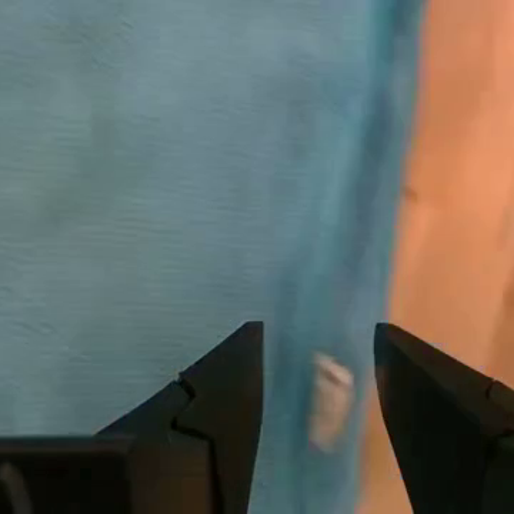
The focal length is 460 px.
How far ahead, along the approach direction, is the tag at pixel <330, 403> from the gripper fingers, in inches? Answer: 0.9 in
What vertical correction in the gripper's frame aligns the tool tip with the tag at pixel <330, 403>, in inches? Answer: Down: 1.4 in
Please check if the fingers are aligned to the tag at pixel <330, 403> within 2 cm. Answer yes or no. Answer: No
